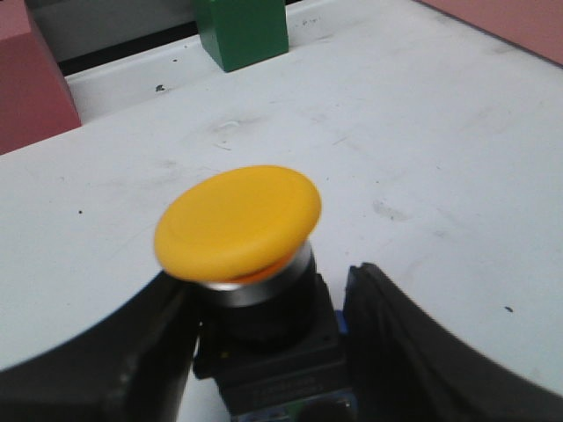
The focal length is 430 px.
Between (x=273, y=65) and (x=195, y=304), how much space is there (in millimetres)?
217

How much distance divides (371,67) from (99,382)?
0.254 metres

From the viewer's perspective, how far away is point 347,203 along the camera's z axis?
0.196 m

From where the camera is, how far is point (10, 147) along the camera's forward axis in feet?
0.819

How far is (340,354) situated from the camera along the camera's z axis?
107 millimetres

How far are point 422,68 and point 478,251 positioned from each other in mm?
141

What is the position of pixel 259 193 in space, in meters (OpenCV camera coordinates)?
(-0.005, 0.001, 0.102)

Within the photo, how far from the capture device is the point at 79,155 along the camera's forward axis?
9.53 inches

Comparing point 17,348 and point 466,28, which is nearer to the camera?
point 17,348

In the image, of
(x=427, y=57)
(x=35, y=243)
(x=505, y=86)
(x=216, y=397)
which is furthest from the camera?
(x=427, y=57)

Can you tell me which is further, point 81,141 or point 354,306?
point 81,141

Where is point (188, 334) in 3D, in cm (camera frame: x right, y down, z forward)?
(-2.3, 3.5, 10.5)

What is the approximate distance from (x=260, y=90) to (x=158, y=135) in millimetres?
69

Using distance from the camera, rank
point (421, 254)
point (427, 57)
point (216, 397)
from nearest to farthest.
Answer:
point (216, 397) < point (421, 254) < point (427, 57)

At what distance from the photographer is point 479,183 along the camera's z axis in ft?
0.647

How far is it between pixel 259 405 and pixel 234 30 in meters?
0.227

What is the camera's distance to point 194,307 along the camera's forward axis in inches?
4.27

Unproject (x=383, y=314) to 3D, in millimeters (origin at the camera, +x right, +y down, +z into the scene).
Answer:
(22, 26, 92)

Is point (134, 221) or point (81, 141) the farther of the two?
point (81, 141)

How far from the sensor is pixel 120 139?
249 millimetres

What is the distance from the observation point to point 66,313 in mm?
169

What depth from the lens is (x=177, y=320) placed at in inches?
3.72

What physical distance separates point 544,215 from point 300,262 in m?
0.131
